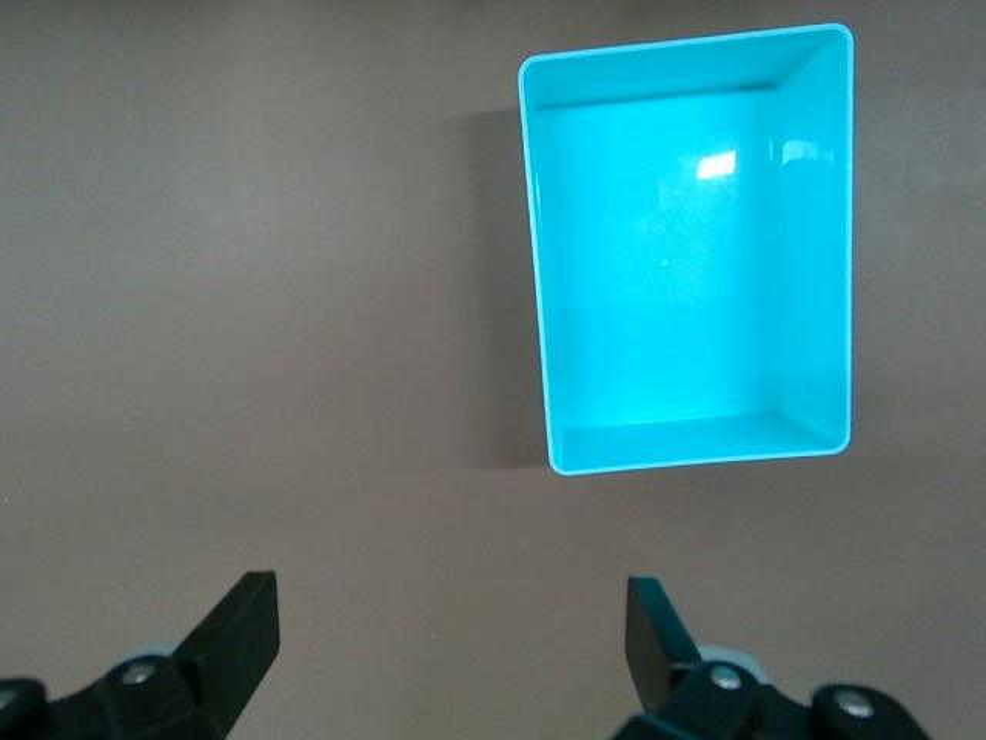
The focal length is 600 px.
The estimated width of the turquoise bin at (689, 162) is 10.0 in.
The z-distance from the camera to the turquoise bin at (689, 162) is 21.0 in.
